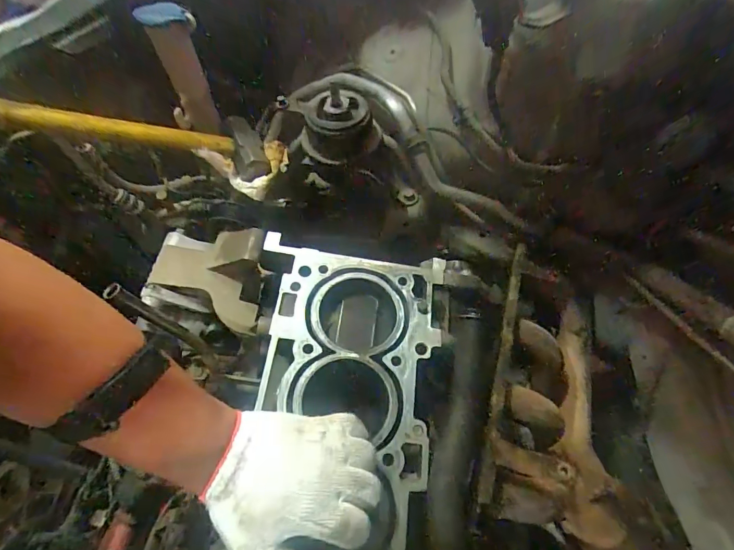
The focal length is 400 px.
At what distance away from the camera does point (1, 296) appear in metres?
0.259

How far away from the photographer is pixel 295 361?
405 mm

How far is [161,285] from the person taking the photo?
0.474 meters

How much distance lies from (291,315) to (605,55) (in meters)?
0.414

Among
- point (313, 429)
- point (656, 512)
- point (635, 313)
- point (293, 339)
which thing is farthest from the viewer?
point (635, 313)

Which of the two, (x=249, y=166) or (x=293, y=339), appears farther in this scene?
(x=249, y=166)

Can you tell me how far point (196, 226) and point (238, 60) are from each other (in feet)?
0.793

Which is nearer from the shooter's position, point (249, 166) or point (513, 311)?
point (513, 311)

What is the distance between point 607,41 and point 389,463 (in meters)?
0.459

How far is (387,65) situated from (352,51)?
2.33 inches

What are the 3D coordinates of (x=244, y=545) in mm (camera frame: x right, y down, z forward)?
(-89, 197, 296)

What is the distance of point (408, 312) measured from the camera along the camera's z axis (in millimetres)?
439

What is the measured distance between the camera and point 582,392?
51.0 centimetres

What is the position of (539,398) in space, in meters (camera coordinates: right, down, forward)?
(0.186, 0.134, 0.426)

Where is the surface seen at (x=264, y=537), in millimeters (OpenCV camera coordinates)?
(-74, 191, 295)

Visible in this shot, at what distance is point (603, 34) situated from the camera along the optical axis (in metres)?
0.379

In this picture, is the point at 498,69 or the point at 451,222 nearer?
the point at 498,69

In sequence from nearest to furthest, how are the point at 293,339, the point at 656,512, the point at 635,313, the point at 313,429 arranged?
1. the point at 313,429
2. the point at 293,339
3. the point at 656,512
4. the point at 635,313

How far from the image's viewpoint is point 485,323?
0.446 metres

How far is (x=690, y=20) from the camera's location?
37.5 centimetres

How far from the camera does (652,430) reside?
18.89 inches

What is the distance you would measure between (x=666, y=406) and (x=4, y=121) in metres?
0.791

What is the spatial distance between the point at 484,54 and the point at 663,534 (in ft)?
1.909
